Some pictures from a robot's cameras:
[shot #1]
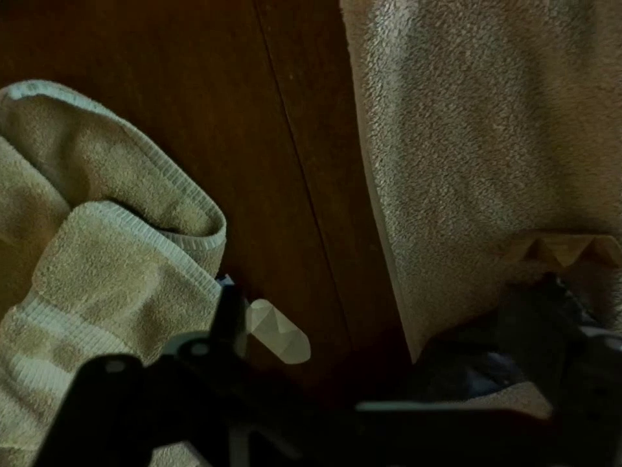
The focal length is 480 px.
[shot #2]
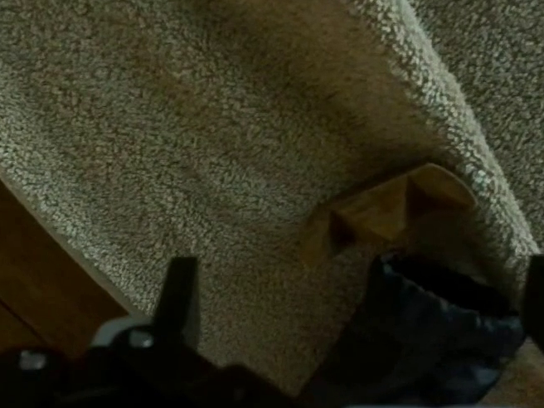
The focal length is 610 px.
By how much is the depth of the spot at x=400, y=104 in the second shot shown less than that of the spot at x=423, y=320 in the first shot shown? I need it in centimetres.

17 cm

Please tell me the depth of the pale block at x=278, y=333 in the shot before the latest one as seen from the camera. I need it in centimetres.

45 cm

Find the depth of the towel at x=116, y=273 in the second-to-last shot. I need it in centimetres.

38 cm

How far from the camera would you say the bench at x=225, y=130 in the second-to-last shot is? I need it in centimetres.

38 cm

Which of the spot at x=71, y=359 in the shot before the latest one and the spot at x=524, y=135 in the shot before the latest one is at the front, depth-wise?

The spot at x=524, y=135 in the shot before the latest one

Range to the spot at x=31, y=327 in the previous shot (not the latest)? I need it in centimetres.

36 cm

